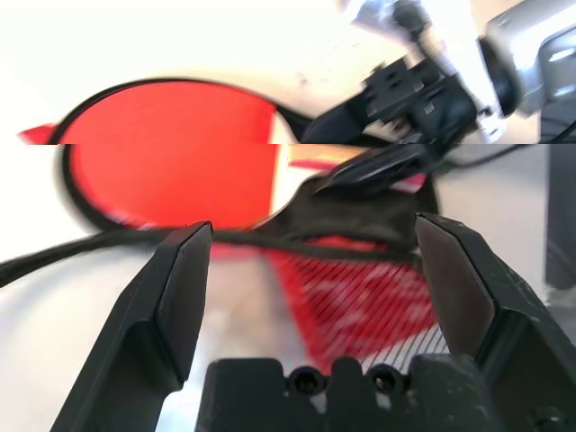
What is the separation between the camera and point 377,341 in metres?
0.20

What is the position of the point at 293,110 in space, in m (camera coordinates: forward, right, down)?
(0.317, 0.005, -0.096)

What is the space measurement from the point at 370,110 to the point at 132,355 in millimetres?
241

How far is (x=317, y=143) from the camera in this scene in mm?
292

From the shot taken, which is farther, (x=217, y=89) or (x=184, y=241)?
(x=217, y=89)

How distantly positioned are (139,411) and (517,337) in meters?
0.08

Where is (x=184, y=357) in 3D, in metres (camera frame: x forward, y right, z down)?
(0.090, -0.026, 0.036)

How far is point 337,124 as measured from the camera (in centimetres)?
28.7

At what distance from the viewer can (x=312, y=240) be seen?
0.779 ft

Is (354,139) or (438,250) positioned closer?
(438,250)

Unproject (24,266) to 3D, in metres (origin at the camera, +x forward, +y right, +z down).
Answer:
(0.201, -0.150, 0.028)

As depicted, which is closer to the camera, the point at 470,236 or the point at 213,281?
the point at 470,236

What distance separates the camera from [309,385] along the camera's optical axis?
0.06 m

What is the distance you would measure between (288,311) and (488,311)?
15.3cm

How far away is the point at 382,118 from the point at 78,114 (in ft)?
0.76

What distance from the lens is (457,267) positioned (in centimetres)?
9.3

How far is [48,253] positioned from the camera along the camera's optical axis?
8.11 inches

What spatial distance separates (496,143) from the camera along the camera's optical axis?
336 mm

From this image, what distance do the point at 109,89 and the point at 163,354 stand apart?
284 mm

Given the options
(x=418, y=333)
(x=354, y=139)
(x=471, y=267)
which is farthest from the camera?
(x=354, y=139)

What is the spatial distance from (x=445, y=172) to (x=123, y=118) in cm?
26.8

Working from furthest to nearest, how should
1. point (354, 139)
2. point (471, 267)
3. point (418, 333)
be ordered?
point (354, 139), point (418, 333), point (471, 267)

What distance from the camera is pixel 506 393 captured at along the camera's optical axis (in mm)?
77
